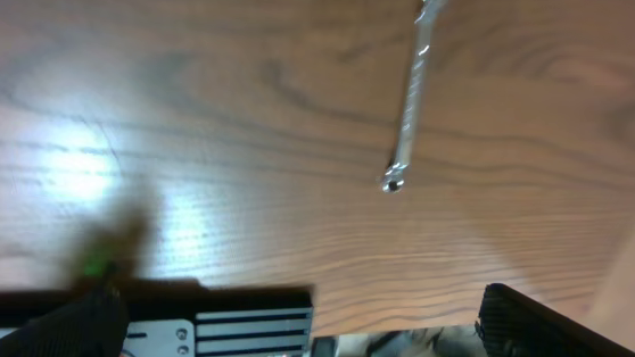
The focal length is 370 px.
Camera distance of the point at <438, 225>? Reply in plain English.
The point at <438, 225> has a depth from the camera of 34.8 centimeters.
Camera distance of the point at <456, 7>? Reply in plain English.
The point at <456, 7> has a depth from the camera of 26.7 centimeters.
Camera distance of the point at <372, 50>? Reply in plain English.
The point at <372, 50> has a depth from the camera of 26.6 centimeters.
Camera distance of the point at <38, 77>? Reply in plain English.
The point at <38, 77> has a depth from the camera of 22.3 centimeters.
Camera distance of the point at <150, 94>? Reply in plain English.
The point at <150, 94> has a depth from the camera of 24.3 centimeters.
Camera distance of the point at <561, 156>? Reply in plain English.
The point at <561, 156> has a depth from the camera of 34.6 centimeters.
